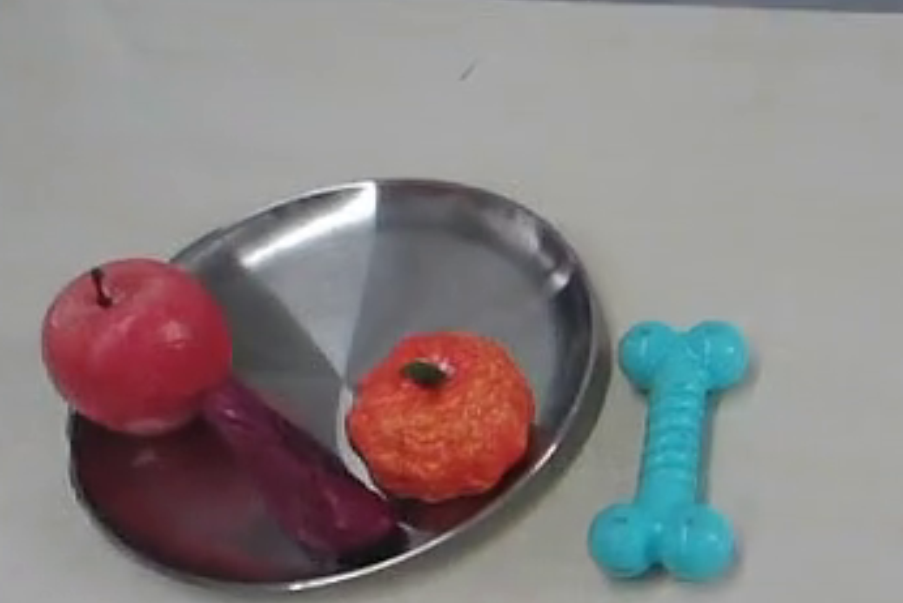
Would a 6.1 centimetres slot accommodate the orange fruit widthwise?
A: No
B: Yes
A
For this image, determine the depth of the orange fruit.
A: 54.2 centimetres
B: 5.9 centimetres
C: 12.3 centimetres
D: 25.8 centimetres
A
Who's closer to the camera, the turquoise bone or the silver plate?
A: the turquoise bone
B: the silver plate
A
